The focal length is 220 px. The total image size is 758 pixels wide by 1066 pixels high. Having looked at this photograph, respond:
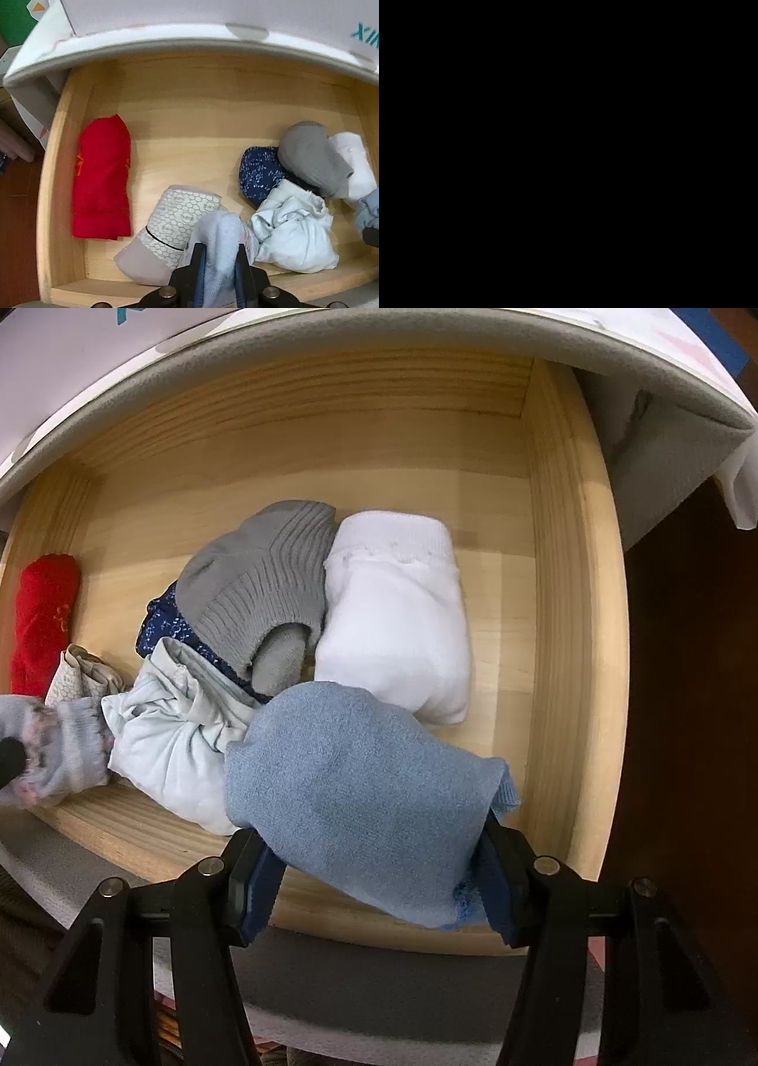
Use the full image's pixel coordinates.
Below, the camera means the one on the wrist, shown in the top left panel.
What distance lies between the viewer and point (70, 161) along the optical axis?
7.83 inches

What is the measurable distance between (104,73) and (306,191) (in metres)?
0.299

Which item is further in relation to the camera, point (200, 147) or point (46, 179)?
point (200, 147)

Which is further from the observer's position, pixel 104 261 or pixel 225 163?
pixel 225 163

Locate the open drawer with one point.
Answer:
(57, 172)

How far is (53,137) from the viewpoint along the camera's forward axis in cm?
18.1

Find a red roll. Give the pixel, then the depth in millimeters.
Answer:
[102, 176], 193 millimeters

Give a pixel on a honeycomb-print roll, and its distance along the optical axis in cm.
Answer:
[172, 219], 17.8 cm

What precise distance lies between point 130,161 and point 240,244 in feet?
0.509

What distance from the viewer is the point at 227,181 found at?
24.0 cm

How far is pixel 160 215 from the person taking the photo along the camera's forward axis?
18.5 centimetres

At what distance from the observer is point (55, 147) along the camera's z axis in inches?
6.99

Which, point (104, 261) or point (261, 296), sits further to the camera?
point (104, 261)

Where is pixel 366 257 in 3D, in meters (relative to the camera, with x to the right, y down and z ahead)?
(0.220, 0.121, 0.185)

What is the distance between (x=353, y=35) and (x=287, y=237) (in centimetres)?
18.5

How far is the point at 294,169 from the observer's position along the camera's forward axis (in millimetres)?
197

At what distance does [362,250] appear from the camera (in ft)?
0.650

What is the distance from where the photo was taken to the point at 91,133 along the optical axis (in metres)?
0.204

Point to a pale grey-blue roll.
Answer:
[222, 233]

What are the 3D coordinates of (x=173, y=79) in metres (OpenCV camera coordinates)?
(-0.023, -0.104, 0.296)

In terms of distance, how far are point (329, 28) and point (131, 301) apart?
0.829 feet
